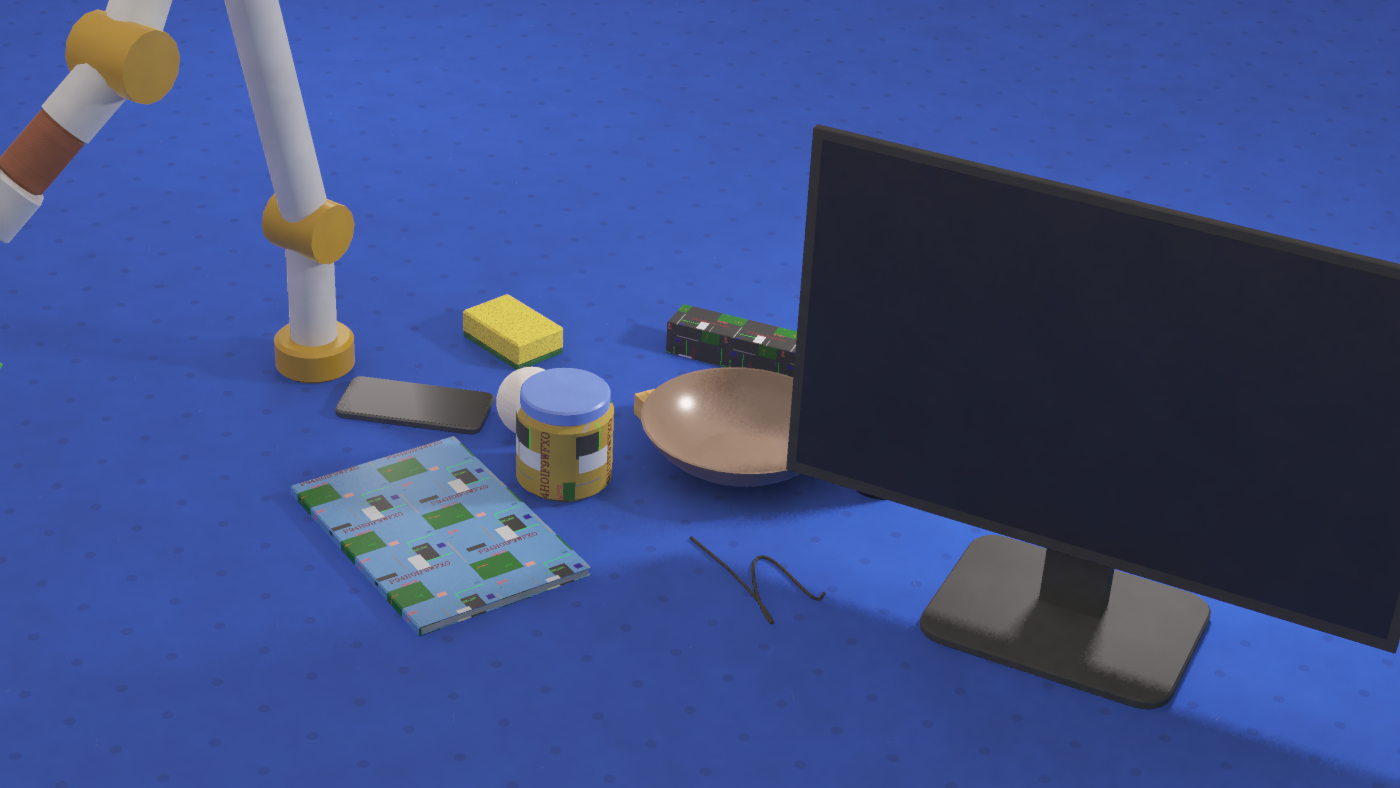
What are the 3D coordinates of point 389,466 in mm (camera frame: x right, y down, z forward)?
(-287, 67, 2035)

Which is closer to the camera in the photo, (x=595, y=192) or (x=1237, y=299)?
(x=1237, y=299)

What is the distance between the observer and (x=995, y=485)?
1.86 meters

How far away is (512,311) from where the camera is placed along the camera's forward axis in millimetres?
2252

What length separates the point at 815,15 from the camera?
3076mm

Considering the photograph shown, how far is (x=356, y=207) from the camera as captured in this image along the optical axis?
8.217ft

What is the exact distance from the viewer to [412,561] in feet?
6.26

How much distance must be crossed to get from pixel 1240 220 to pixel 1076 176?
20.5 cm

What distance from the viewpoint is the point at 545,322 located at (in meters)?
2.24

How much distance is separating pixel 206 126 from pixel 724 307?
0.74 m

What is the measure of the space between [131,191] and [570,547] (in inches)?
34.10

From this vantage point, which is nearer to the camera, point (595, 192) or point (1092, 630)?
point (1092, 630)

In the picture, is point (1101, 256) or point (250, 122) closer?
point (1101, 256)

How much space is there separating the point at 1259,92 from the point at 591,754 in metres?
1.60

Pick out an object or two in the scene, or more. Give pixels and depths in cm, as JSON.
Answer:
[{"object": "phone", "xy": [415, 405], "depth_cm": 213.1}, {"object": "sponge", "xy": [513, 332], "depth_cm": 221.5}]

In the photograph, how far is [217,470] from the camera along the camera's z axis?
2.03 metres

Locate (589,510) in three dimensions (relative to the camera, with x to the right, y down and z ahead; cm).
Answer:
(-10.1, 10.6, 200.5)

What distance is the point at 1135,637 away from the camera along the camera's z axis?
1.86 metres
